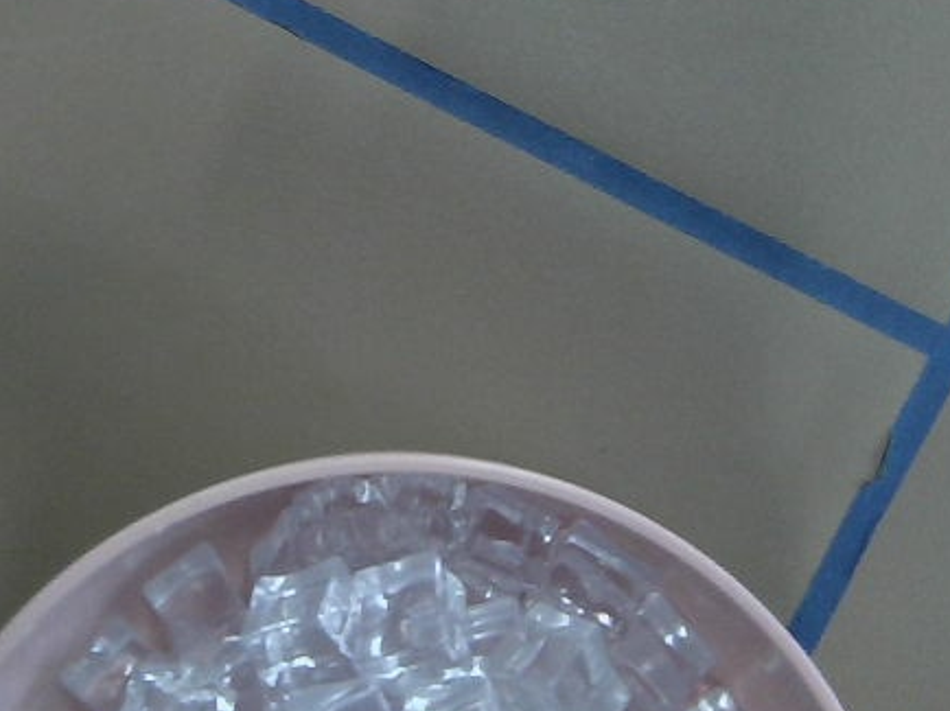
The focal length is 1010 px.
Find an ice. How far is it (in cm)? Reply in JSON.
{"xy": [195, 598], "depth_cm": 25.4}
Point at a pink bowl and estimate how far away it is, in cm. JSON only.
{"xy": [9, 696], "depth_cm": 22.4}
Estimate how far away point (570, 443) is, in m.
0.29
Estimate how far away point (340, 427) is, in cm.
29.2
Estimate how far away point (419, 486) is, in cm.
24.5
